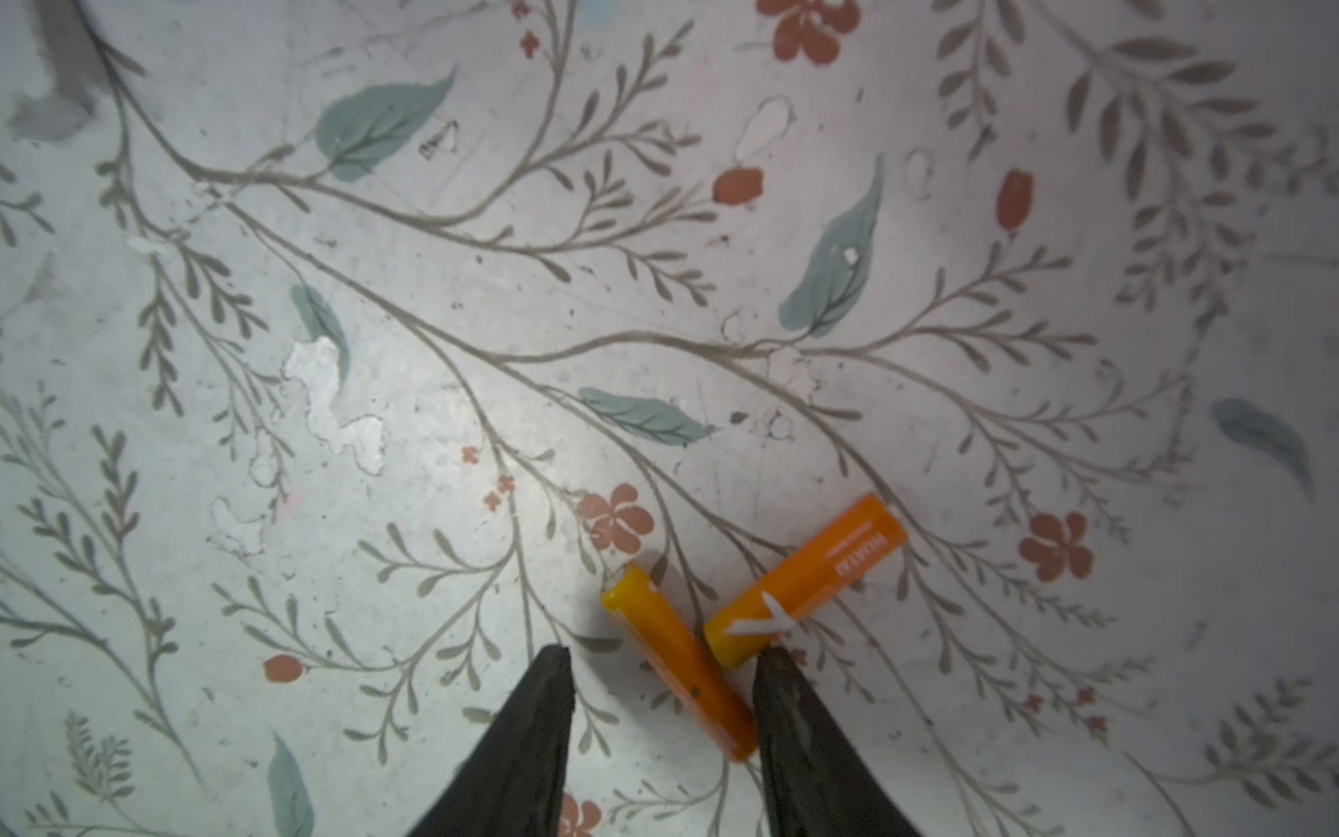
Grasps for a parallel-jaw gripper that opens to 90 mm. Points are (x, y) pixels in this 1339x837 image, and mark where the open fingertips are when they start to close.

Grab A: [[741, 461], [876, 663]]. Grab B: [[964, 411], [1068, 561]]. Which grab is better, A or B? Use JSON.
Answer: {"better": "A", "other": "misses"}

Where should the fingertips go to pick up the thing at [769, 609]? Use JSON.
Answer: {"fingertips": [[743, 510], [849, 640]]}

